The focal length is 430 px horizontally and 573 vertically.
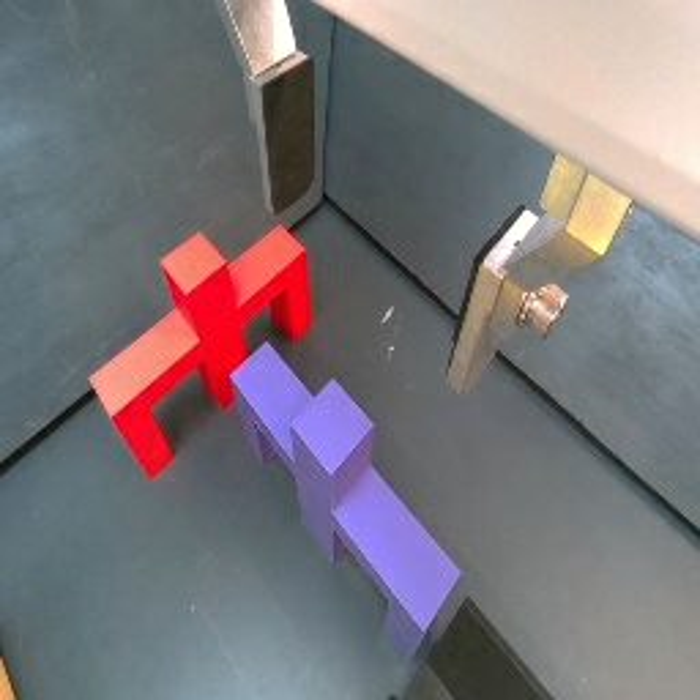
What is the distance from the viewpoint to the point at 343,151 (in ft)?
1.339

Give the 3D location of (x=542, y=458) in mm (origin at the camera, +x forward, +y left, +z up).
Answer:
(315, -149, -58)

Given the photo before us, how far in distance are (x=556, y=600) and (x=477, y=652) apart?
7.4 centimetres

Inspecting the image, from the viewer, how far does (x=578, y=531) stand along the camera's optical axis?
0.290m

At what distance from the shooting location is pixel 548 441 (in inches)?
12.66

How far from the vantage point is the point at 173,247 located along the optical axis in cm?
36.2

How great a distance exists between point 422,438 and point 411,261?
129 millimetres

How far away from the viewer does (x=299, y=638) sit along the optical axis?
260mm

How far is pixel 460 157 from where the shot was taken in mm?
320

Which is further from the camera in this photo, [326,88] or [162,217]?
[326,88]

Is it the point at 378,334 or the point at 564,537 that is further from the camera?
the point at 378,334

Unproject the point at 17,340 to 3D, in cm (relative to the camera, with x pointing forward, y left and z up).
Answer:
(30.1, 23.0, 0.7)

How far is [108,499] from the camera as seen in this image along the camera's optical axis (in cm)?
30.0

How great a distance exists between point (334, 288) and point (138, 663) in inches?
10.13

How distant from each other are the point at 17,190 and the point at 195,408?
170 mm

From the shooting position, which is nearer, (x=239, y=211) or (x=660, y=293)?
(x=660, y=293)

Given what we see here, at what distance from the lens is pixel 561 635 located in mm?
261

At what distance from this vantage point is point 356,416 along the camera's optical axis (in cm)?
21.5

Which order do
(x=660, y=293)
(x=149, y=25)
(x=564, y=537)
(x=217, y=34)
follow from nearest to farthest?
1. (x=660, y=293)
2. (x=564, y=537)
3. (x=149, y=25)
4. (x=217, y=34)

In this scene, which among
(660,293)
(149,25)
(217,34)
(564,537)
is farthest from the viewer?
(217,34)

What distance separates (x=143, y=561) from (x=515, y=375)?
0.966 feet

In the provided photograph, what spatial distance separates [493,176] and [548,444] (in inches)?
6.08

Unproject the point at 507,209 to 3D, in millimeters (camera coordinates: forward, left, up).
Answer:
(306, -119, 77)
